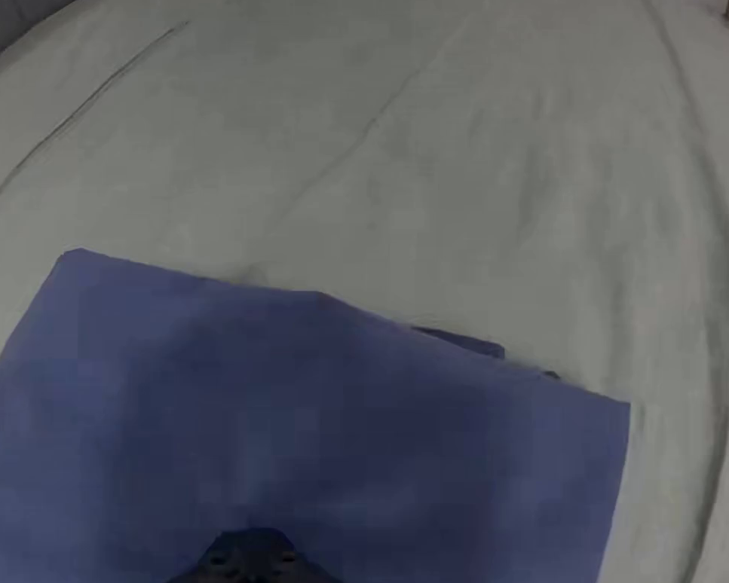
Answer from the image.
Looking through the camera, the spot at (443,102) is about 0.263 m away.
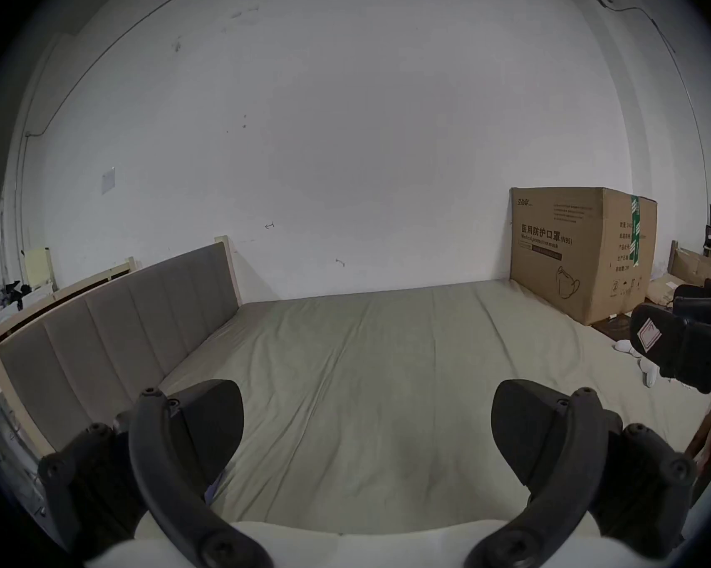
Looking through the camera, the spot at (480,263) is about 1.118 m away.
